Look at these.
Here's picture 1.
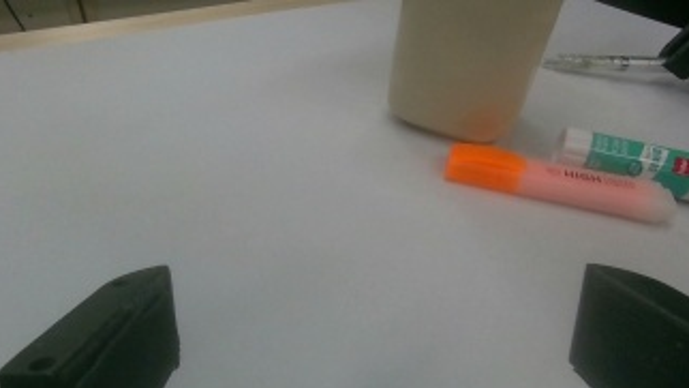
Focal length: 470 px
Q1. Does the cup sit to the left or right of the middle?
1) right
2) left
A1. 1)

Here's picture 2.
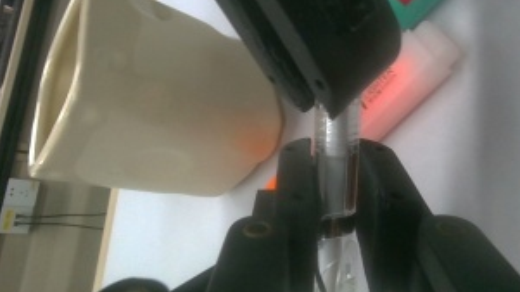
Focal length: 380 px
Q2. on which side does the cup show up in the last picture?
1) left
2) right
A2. 1)

